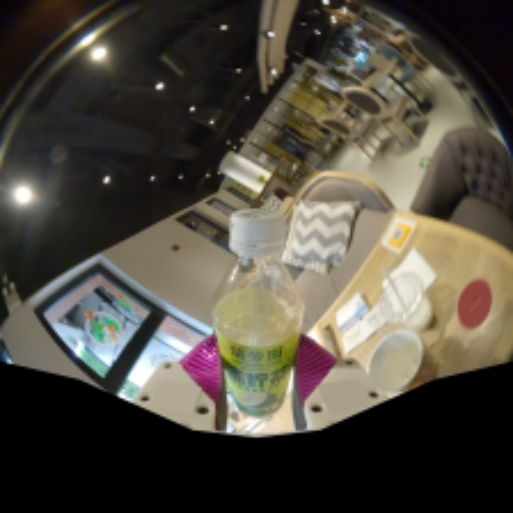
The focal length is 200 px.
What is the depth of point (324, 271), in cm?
117.9
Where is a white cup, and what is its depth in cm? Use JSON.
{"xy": [395, 356], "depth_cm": 20.9}
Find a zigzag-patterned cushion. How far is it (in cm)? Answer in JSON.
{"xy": [321, 230], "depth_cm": 115.7}
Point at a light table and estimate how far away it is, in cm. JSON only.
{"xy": [367, 287], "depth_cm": 48.7}
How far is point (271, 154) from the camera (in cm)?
547.4
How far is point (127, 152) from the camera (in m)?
2.127
